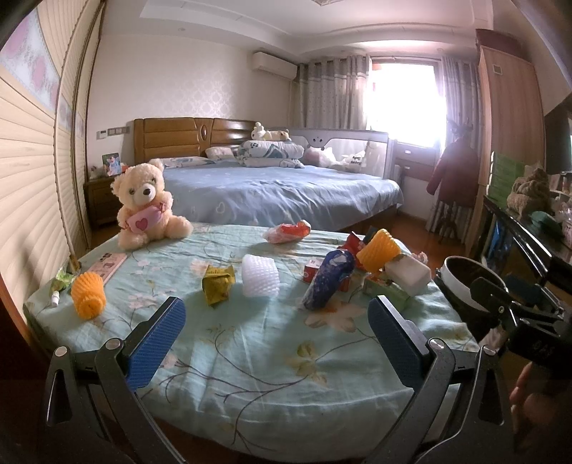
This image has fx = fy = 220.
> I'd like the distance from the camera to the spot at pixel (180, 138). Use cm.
221.2 cm
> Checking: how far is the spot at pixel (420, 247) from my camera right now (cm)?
170.9 cm
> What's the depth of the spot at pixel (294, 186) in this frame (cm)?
92.1 cm
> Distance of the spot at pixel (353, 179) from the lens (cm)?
145.2 cm
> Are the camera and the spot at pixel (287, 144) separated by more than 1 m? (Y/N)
Y
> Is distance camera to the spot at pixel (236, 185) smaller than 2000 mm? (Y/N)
Y
